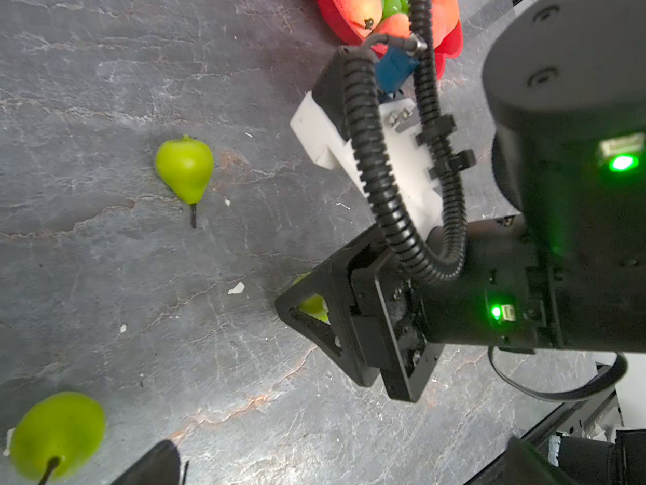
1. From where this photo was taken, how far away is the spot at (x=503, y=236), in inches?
5.6 inches
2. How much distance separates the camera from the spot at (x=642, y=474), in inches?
12.2 inches
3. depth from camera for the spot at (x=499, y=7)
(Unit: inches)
25.5 inches
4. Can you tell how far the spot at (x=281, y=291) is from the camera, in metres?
0.245 metres
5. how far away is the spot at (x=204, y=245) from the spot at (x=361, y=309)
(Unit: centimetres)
11.6 centimetres
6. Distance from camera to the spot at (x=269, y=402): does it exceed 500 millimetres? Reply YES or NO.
NO
